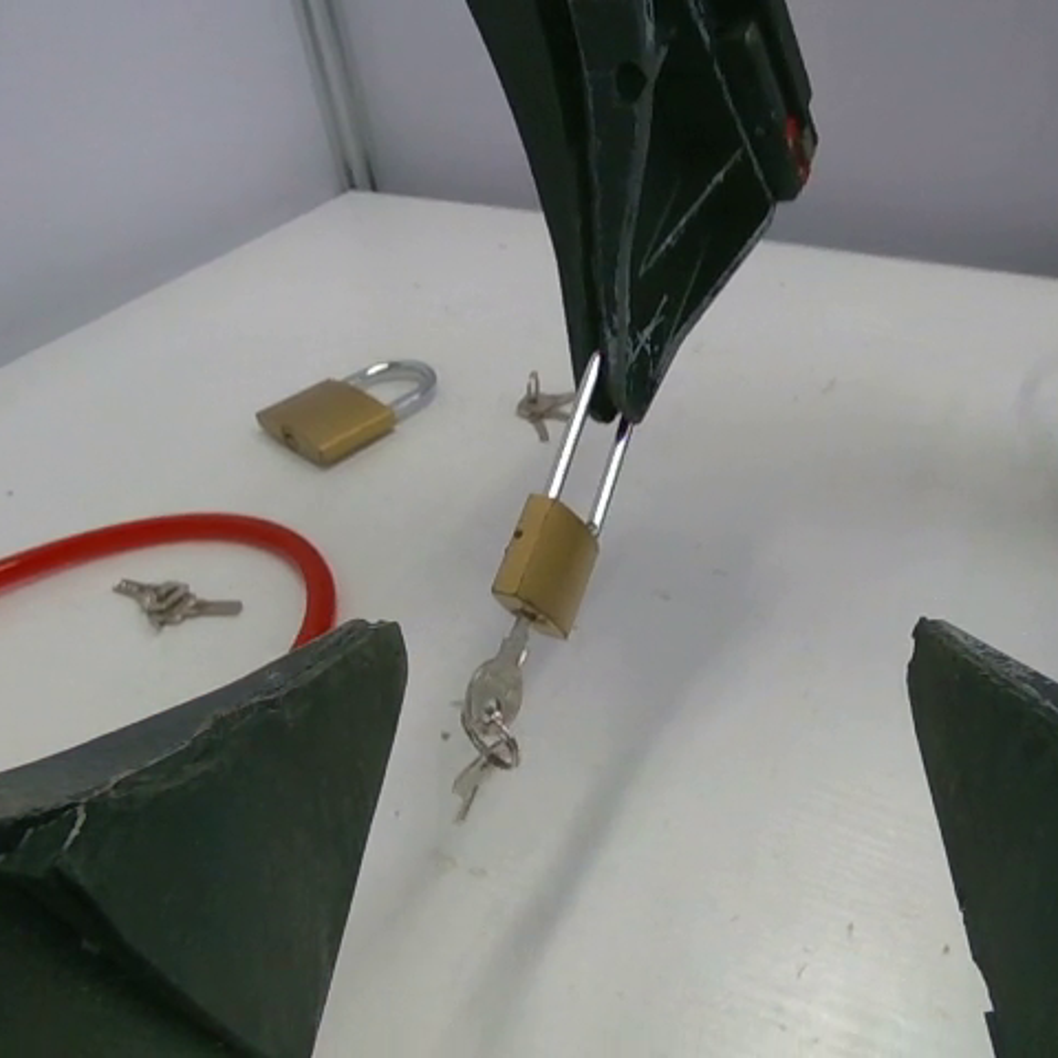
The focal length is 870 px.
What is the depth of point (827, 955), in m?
0.26
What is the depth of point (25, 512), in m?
0.46
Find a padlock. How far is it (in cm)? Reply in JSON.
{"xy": [329, 419], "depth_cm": 48.6}
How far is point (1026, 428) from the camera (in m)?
0.47
